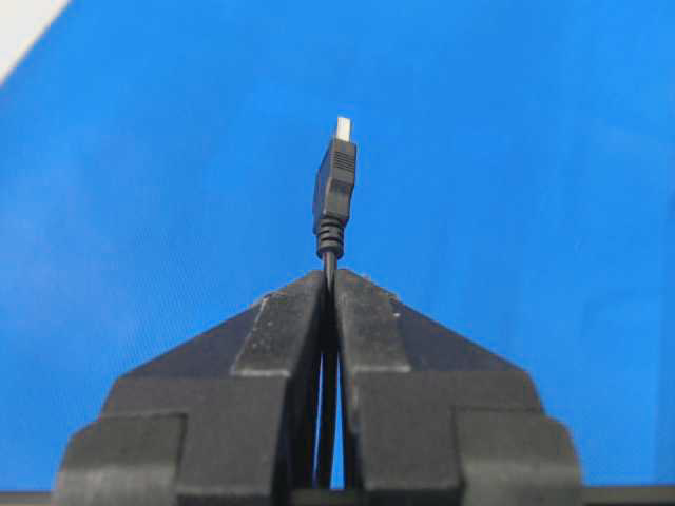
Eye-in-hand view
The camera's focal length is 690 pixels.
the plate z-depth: No plate in view
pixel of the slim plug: (334, 189)
